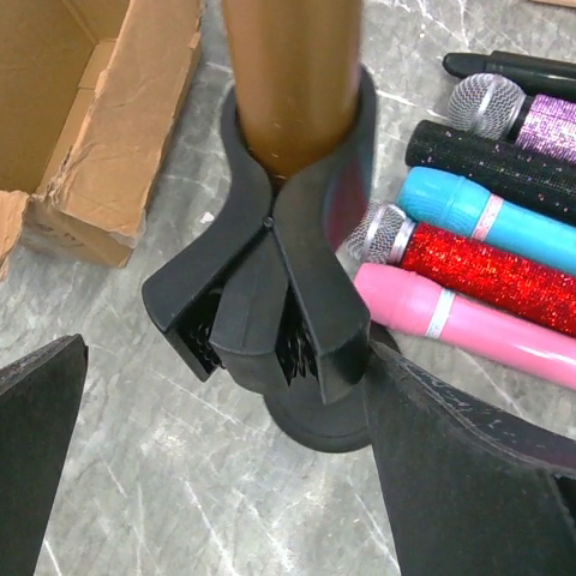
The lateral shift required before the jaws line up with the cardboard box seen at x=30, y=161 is 8.1 in left.
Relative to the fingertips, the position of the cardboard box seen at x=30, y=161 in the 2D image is higher.
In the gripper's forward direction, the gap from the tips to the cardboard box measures 13.2 in.
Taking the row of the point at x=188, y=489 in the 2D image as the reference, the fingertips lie above it.
